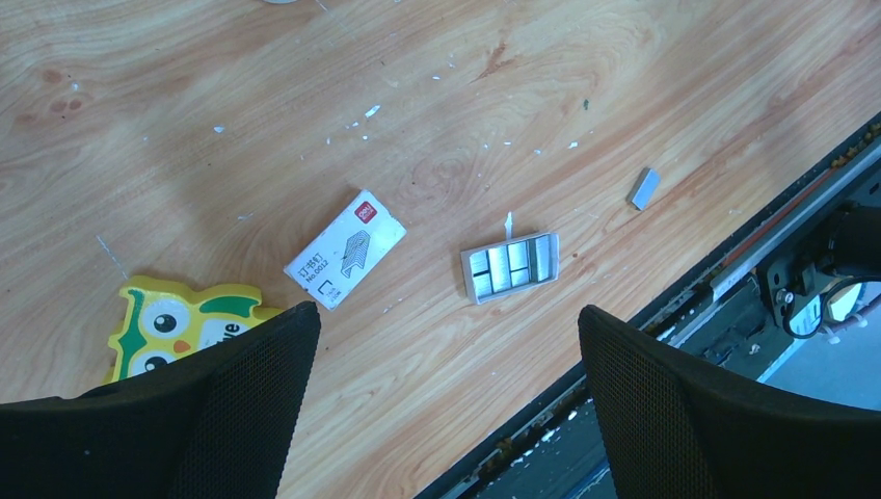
Q1. Determine whether the white box near (344, 254) is wider than 41mm. Return JSON.
A1. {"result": false}

Q2. Can you estimate how wide the small grey tray near (512, 265) actually is in mm? Return JSON.
A2. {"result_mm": 32}

Q3. Of the small grey tray near (512, 265) and the white box near (344, 254), which lies nearer to the camera? Return JSON.
A3. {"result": "white box"}

Q4. How long is the white box near (344, 254), as best you can tell in mm? Return JSON.
A4. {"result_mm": 54}

Q5. How far from the camera would you say the yellow owl near (179, 321) is in mm? Return JSON.
A5. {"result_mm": 189}

